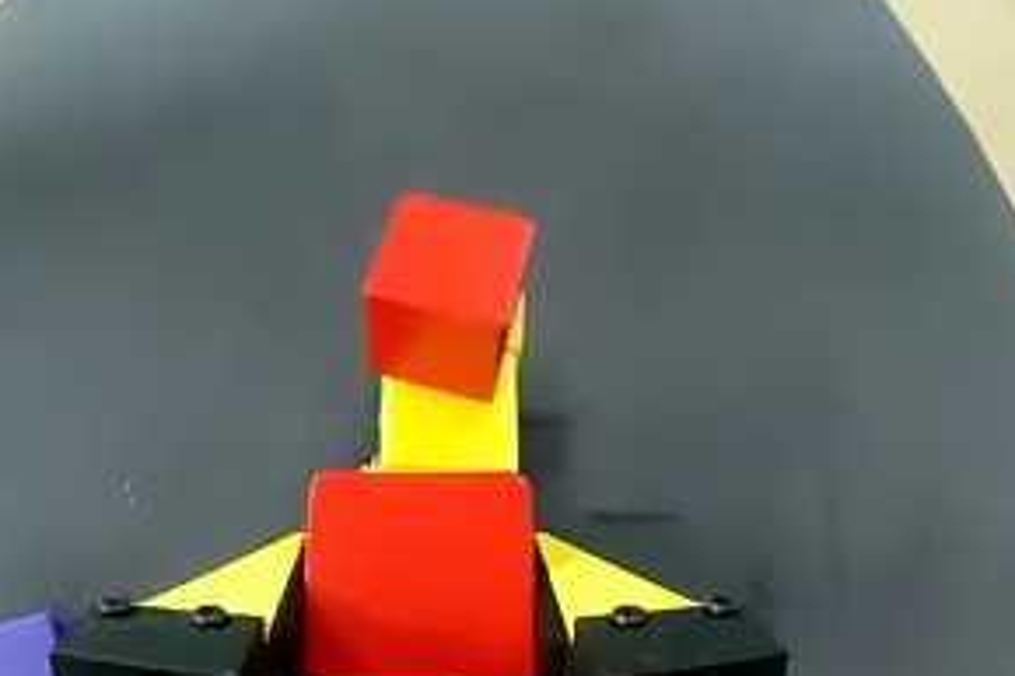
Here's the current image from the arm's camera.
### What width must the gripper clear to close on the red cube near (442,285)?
1.2 inches

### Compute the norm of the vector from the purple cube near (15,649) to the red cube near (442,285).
6.5 inches

